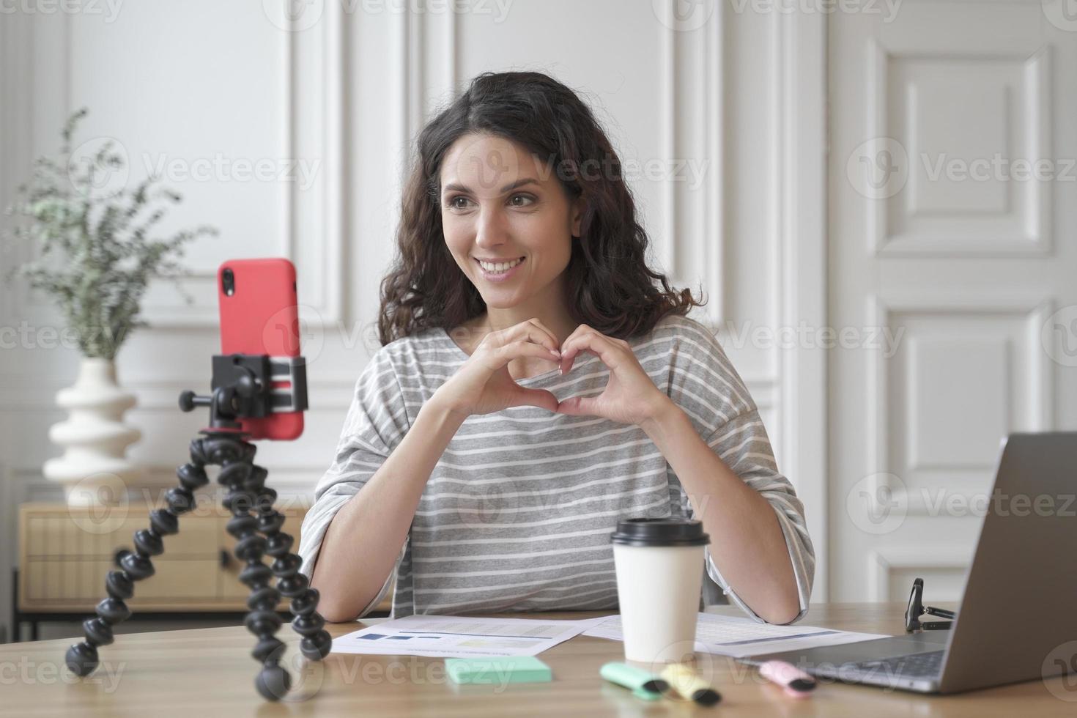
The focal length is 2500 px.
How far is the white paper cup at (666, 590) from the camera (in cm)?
211.7
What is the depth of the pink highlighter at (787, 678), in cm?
205.9
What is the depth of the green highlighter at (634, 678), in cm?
204.7
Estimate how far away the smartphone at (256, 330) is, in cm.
206.4
